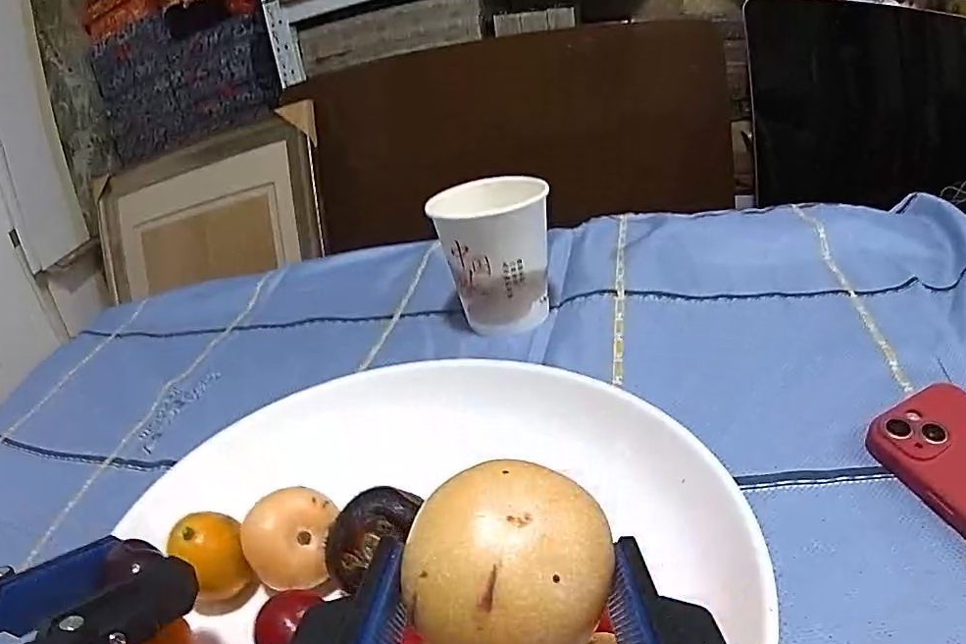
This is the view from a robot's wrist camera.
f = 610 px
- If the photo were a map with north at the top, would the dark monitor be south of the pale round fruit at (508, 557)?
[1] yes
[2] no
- 2
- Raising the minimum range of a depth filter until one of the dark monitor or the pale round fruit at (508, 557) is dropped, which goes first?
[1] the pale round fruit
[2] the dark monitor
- 1
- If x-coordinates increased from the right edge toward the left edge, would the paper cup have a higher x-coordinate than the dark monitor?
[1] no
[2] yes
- 2
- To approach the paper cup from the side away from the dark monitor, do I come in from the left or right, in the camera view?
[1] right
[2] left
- 2
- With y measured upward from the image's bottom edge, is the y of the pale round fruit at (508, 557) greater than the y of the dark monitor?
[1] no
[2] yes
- 1
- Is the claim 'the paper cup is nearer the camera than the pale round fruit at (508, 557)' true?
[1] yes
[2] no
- 2
